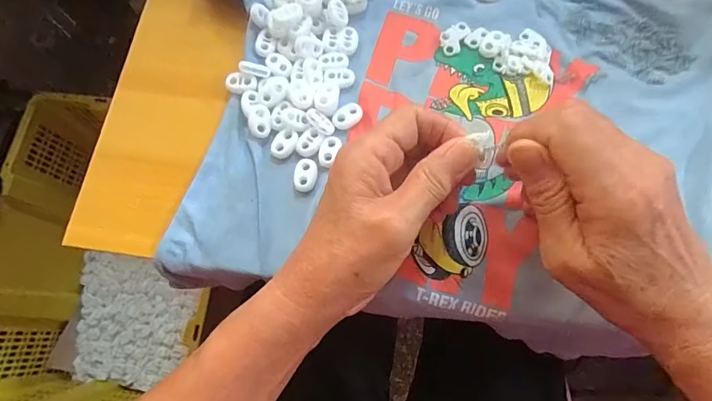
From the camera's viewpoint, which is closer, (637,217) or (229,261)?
(637,217)

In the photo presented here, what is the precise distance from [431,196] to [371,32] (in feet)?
0.53

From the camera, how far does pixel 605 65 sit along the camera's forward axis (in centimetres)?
30.0

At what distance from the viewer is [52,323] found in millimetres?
708

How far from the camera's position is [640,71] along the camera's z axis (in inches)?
11.69

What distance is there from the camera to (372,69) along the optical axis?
0.31m

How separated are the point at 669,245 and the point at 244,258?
0.753 ft

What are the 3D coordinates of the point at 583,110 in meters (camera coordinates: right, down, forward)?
(0.108, -0.043, 0.198)

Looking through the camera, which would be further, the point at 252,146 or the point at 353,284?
the point at 252,146

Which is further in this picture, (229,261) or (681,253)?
(229,261)

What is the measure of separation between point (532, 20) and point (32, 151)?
2.366 feet

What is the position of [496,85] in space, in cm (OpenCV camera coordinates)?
(10.1, -8.2, 29.9)

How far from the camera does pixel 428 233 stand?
0.887ft

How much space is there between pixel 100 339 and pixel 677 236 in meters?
0.84

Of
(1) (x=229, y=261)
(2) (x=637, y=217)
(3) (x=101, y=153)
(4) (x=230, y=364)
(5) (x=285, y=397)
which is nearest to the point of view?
(2) (x=637, y=217)

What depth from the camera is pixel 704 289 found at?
19.1cm

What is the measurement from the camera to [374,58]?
1.013ft

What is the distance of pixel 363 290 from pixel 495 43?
0.21 meters

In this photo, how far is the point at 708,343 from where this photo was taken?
18.7 centimetres

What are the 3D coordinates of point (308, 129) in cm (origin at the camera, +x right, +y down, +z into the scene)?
(-3.3, -4.9, 28.8)

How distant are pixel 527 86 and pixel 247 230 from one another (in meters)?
0.22

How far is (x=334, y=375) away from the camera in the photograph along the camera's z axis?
38.2 centimetres

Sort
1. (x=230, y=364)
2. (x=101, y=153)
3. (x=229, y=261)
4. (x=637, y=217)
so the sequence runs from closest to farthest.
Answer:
(x=637, y=217) → (x=230, y=364) → (x=229, y=261) → (x=101, y=153)
